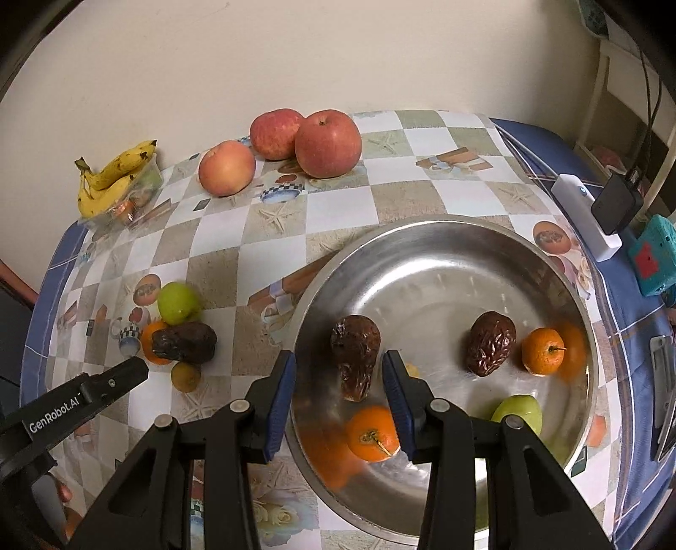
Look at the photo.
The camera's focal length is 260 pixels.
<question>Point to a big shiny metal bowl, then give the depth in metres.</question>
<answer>(x=444, y=245), 0.191 metres</answer>
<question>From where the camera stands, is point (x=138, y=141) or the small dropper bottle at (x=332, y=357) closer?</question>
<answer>I can't find the small dropper bottle in this picture.</answer>
